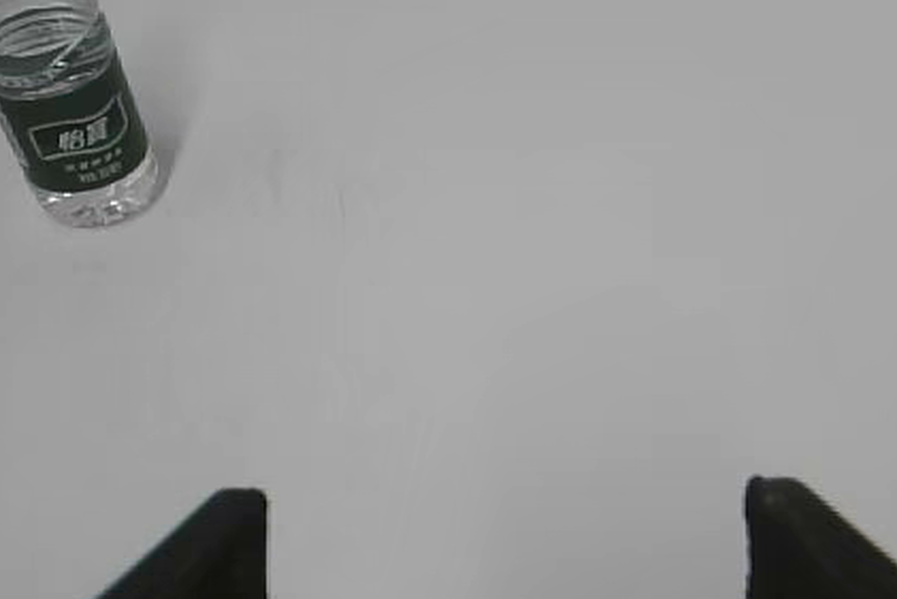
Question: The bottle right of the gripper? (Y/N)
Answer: N

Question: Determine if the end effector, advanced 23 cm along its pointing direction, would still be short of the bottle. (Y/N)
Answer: Y

